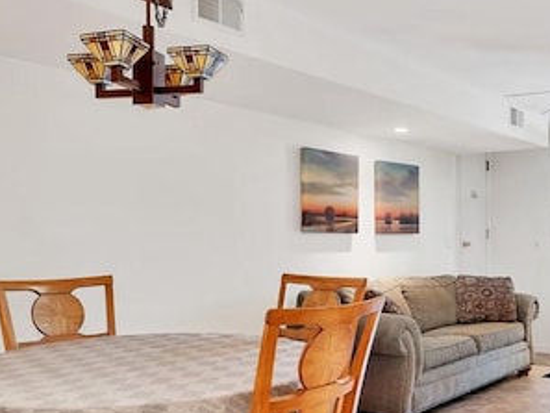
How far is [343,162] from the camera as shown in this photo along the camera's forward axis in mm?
5287

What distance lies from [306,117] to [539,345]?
3.86m

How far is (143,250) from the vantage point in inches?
155

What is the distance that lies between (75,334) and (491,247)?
5231mm

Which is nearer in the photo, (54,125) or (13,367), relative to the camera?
(13,367)

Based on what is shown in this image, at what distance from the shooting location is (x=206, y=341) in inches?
108

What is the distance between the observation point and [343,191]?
5.27 metres

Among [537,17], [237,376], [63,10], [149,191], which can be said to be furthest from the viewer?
[149,191]

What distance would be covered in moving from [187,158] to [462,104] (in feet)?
6.80

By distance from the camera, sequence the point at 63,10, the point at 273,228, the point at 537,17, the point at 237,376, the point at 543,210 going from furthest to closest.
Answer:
the point at 543,210 → the point at 273,228 → the point at 537,17 → the point at 63,10 → the point at 237,376

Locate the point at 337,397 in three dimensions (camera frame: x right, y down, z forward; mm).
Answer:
(187, 562, 1866)

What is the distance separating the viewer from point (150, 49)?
7.70 feet

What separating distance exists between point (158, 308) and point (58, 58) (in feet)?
4.90

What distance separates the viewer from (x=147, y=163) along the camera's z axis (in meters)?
3.98

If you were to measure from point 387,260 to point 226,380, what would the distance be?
12.8ft

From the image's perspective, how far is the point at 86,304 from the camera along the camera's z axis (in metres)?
3.65

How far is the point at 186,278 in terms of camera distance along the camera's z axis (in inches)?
163

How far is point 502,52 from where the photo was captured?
13.0 ft

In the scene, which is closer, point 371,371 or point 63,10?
point 63,10

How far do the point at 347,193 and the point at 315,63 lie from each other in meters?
1.90

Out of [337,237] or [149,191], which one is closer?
[149,191]

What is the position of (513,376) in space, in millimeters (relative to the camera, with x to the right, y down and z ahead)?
(2062, 1476, 5267)

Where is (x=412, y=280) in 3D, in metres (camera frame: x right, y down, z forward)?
(1.14, 0.62, 5.24)
